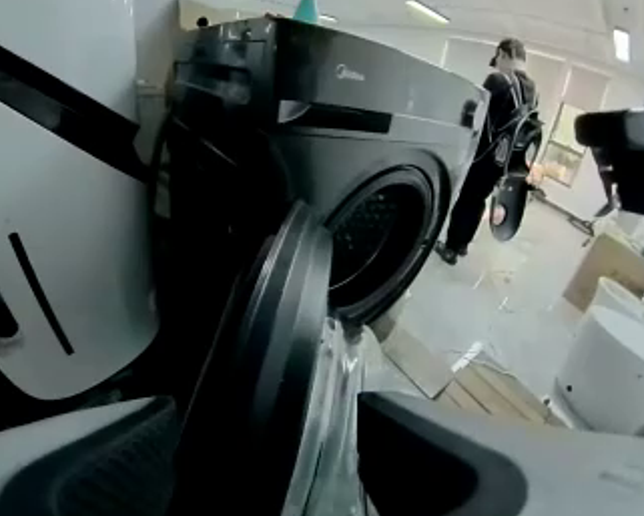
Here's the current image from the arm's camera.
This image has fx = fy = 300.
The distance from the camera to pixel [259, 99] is 0.34 metres.
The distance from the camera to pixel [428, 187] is 0.65 metres.
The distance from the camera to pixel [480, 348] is 1.62 metres.
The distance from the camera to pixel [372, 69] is 0.37 metres.
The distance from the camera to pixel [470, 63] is 5.29 metres.
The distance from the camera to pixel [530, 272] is 2.71 metres.
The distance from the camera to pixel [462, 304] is 1.99 metres.
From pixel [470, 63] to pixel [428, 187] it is 6.60 metres.
